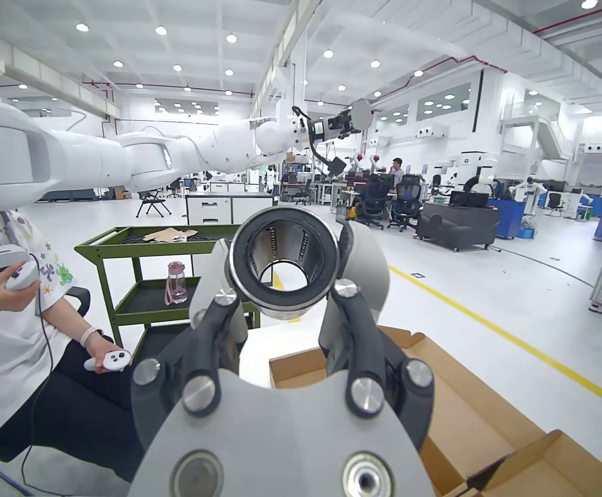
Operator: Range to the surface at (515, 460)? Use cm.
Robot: I'd say 27.5 centimeters.
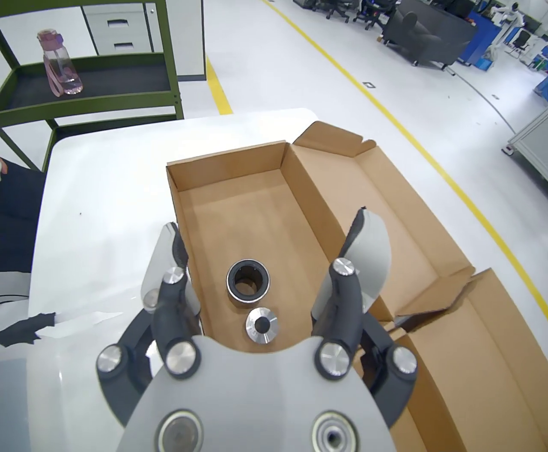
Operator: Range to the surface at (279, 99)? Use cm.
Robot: I'd say 159.0 centimeters.
